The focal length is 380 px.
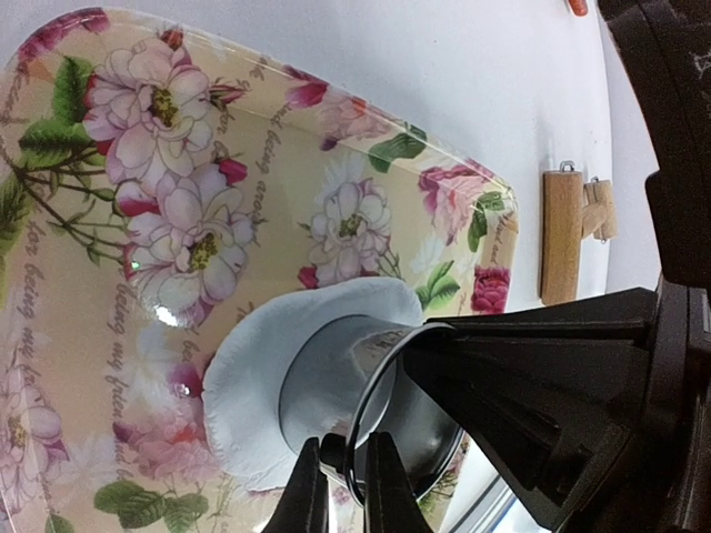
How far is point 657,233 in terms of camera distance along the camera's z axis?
0.051m

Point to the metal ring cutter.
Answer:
[333, 394]

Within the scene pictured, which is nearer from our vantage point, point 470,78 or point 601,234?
point 470,78

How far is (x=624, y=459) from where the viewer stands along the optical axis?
5.7 cm

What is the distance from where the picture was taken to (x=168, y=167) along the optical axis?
84mm

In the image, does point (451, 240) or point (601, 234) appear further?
point (601, 234)

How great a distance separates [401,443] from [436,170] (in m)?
0.105

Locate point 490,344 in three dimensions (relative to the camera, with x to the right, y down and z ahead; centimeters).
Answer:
(4.0, 2.4, 9.8)

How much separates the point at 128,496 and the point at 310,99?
12.5 cm

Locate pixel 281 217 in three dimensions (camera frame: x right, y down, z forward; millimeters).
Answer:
(-19, -12, 108)

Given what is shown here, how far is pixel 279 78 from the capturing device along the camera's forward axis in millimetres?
86

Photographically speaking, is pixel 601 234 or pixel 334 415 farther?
pixel 601 234

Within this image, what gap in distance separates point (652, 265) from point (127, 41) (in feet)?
2.301

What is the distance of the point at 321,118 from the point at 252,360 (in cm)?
7.2

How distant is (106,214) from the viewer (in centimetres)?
7.5

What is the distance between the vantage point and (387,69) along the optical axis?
0.431 ft

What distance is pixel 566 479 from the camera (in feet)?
0.262

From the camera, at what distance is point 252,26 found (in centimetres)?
9.4
